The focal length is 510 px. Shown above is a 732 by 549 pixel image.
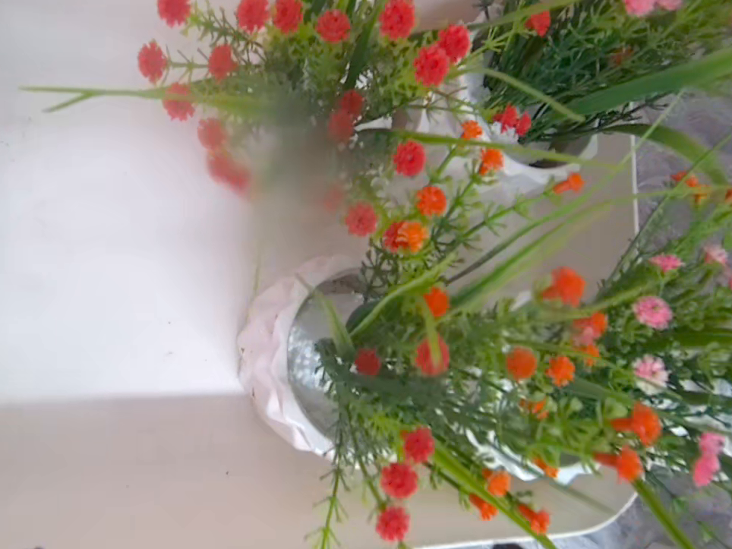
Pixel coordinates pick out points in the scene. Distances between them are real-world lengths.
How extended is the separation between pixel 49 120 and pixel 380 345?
207 mm

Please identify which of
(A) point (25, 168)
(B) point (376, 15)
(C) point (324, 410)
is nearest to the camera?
(B) point (376, 15)

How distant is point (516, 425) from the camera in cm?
16.3

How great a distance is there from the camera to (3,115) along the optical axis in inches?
9.15

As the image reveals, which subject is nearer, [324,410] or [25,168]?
[324,410]

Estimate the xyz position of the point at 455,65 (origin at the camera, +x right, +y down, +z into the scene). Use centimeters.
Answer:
(2.3, -5.4, 14.9)

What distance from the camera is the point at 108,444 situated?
23.9 centimetres

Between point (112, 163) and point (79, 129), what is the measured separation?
0.024 metres

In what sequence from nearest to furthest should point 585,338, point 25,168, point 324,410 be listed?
point 585,338 → point 324,410 → point 25,168

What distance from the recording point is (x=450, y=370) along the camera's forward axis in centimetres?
15.6

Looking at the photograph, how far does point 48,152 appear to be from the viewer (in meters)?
0.240

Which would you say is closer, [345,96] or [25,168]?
[345,96]

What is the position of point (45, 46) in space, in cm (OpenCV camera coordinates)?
(-16.9, -11.3, 24.5)

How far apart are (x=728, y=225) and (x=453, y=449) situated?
0.137 meters

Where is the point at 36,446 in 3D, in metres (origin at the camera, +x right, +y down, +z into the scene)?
(-0.162, 0.080, 0.225)

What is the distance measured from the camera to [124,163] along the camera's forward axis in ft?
0.838

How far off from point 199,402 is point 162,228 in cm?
9.0

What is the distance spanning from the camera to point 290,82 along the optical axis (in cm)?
16.1

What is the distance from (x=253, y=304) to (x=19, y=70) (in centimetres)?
16.7

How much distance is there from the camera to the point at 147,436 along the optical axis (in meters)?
0.247

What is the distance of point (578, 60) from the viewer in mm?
229

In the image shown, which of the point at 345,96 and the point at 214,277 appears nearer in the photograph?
the point at 345,96

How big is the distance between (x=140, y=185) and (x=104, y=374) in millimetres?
95
